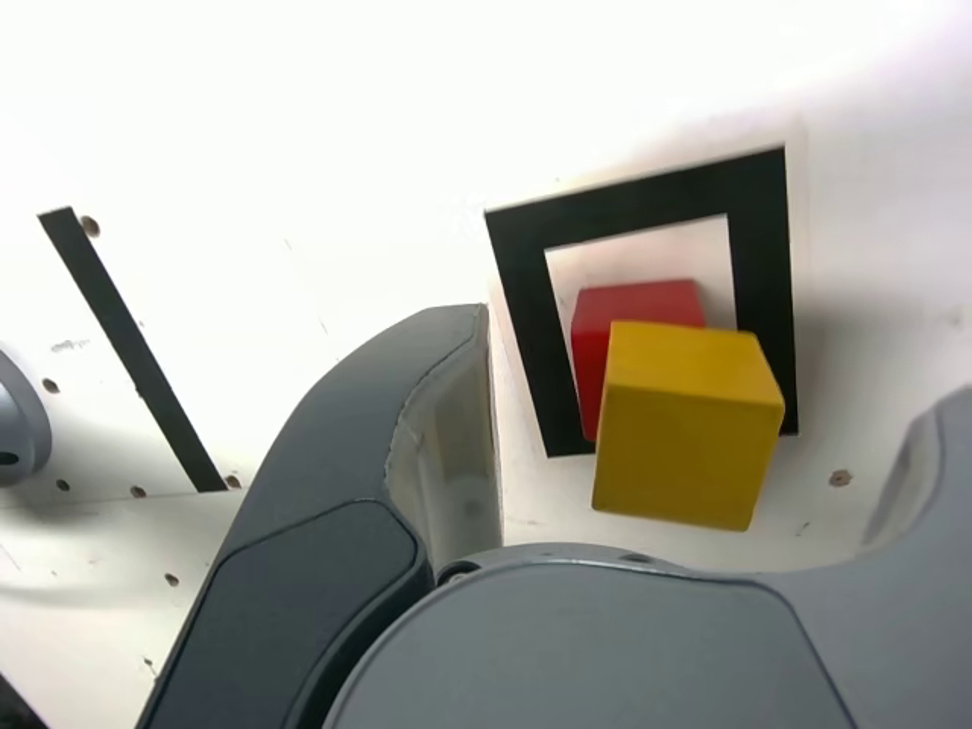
Question: Would getting the black strip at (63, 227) to the yellow cube at (693, 401) involve moving it closer to the camera or farther from the camera?
(A) closer (B) farther
Answer: A

Question: Should the black strip be moved right or left so that it lands in the horizontal middle of the photo?
(A) left (B) right
Answer: B

Question: In this photo, would you say the black strip is down or up from the yellow cube at (693, 401)?
(A) down (B) up
Answer: B

Question: Is the gripper opening of 3 centimetres wide enough to fit around the yellow cube at (693, 401)?
(A) No (B) Yes
Answer: A

